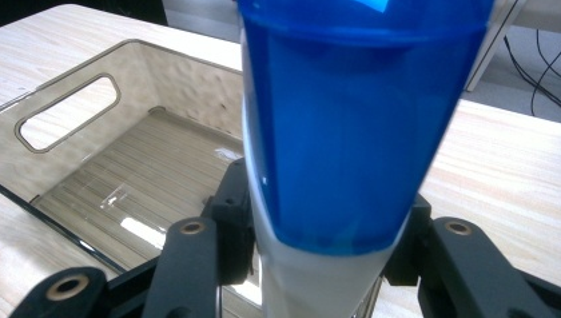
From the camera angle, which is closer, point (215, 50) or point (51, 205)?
point (51, 205)

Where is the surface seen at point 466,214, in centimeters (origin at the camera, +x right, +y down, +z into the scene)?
(14.8, 4.4, 22.9)

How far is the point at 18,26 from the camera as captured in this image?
1.485ft

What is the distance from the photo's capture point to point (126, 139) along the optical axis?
0.927 ft

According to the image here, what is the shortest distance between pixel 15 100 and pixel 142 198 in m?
0.109

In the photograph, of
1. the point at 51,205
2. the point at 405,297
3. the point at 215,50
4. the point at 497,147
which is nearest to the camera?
the point at 405,297

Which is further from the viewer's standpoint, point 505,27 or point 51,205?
point 505,27

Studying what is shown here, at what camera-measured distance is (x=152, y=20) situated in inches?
52.40

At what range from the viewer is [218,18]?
6.239 ft

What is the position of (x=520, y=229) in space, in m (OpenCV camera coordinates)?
(0.184, 0.054, 0.221)

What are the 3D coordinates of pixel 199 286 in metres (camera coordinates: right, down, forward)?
(-0.014, 0.022, 0.051)

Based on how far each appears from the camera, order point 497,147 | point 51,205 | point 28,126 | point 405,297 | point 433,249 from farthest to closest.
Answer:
point 28,126, point 497,147, point 51,205, point 405,297, point 433,249

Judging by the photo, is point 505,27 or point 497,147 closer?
point 497,147

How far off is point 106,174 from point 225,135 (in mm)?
111

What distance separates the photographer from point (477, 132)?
0.292m

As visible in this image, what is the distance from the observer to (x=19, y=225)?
224mm

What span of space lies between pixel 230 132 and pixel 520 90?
1641 millimetres

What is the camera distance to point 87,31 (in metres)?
0.442

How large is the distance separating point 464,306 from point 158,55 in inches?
10.97

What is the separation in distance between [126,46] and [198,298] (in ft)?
0.891

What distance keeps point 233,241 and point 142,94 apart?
0.264m

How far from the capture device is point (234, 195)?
7.7 centimetres

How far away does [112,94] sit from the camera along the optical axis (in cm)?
33.6
